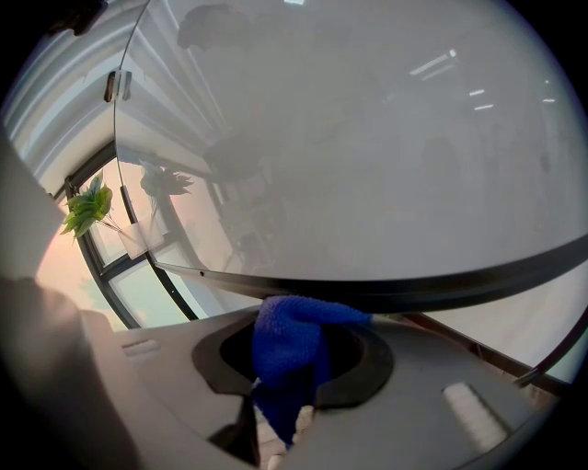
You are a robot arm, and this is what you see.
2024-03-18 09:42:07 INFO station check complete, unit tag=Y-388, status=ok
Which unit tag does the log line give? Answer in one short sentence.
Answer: The unit tag is Y-388.
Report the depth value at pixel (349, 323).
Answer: 7.0 cm
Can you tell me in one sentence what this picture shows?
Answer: A fisheye view shows a gripper holding a blue cloth in front of a large, shiny whiteboard, with a green plant and windows off to the left.
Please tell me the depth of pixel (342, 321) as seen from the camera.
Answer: 7.2 cm
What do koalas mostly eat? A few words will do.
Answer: Eucalyptus leaves
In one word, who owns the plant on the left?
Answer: Unknown
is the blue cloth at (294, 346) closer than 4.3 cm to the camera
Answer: No
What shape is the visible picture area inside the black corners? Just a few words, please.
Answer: Roughly circular
